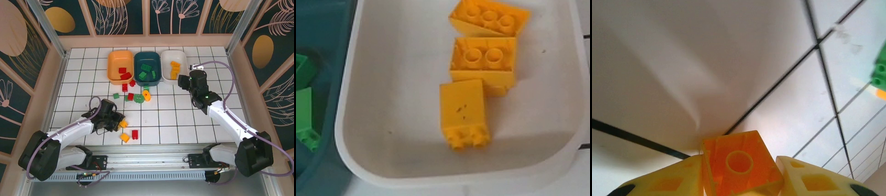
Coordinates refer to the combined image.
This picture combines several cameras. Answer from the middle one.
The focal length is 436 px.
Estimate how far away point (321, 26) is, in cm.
41.5
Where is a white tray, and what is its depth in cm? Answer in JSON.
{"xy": [404, 39], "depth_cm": 38.7}
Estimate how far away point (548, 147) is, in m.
0.315
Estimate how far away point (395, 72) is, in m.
0.366
